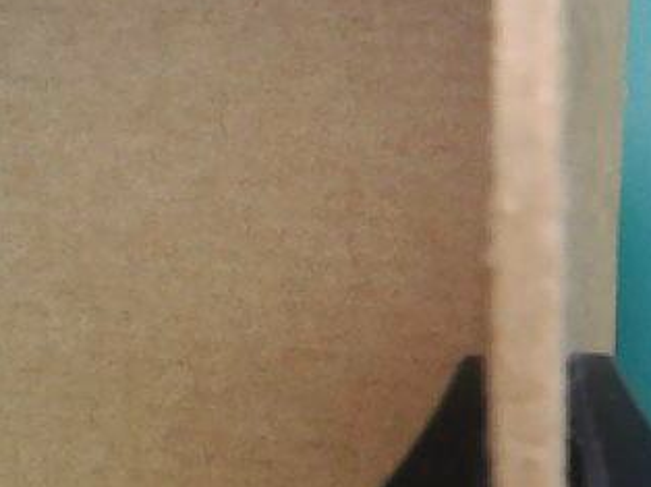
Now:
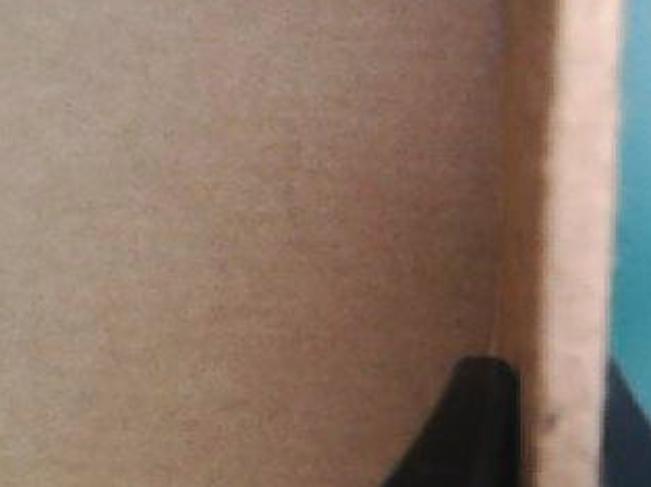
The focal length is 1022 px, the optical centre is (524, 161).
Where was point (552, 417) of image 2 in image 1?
moved
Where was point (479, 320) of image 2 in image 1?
out of view
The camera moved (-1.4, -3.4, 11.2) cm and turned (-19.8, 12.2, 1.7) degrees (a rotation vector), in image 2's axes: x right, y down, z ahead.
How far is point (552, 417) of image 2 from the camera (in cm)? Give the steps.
In image 1: it moved, so can't triangulate
Depth ≈ 8.1 cm
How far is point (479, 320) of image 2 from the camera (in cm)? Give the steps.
In image 1: out of view, so can't triangulate
Depth ≈ 17.7 cm
